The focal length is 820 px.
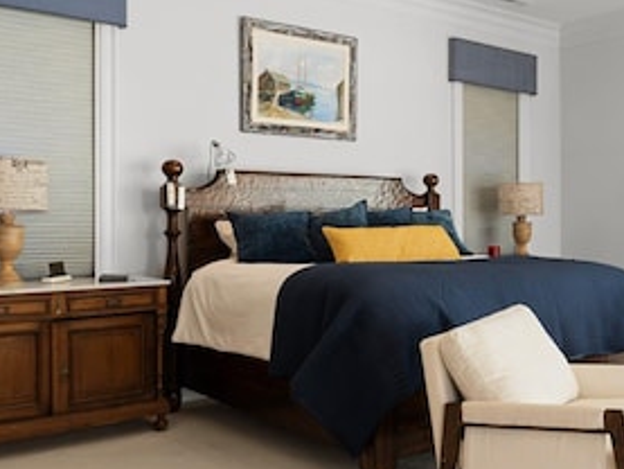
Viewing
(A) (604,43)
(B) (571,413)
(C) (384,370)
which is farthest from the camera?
(A) (604,43)

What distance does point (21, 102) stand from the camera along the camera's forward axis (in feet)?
15.3

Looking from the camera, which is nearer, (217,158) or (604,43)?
(217,158)

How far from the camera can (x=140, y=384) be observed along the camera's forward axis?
4437 mm

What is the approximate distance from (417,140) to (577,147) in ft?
5.30

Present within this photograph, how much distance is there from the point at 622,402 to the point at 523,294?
95 cm

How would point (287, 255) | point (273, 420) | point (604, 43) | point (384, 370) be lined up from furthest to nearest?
point (604, 43) → point (287, 255) → point (273, 420) → point (384, 370)

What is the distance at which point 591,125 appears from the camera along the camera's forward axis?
6.69m

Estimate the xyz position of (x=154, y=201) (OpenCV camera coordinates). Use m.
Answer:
(-0.90, -0.19, 5.08)

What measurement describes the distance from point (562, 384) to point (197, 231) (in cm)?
287

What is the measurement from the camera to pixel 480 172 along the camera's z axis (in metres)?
6.57

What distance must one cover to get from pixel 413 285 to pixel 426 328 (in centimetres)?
22

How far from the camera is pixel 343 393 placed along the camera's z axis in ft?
10.5

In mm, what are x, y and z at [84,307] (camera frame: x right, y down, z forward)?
(-1076, 359, 4259)

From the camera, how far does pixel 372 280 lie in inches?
133

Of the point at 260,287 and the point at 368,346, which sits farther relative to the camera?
the point at 260,287

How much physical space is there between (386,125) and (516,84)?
1.39 metres

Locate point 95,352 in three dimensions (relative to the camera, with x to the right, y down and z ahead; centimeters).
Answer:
(-104, 59, 430)

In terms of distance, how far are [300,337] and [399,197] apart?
2.61 metres

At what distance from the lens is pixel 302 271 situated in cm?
383

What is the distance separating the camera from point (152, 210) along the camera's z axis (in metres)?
5.07

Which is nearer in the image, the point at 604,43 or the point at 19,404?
the point at 19,404

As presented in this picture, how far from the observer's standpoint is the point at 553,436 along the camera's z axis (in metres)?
2.26
